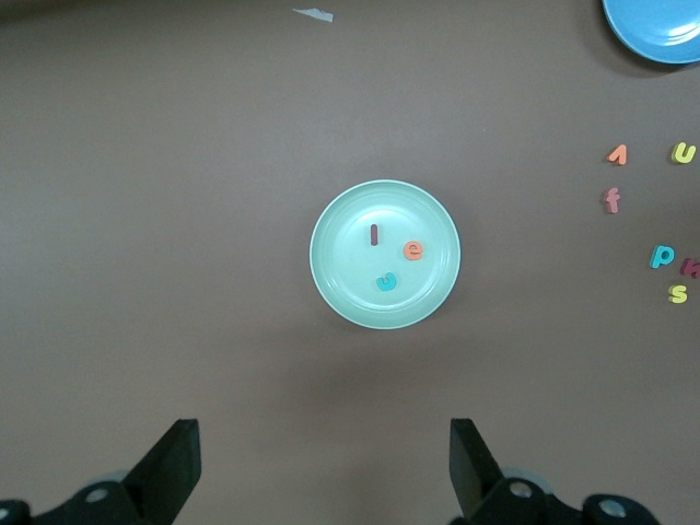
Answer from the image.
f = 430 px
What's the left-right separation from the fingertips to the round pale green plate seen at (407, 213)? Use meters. right: 0.082 m
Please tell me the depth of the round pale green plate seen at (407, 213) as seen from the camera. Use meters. 0.566 m
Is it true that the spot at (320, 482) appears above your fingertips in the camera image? no
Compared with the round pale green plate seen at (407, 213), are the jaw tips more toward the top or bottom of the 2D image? bottom
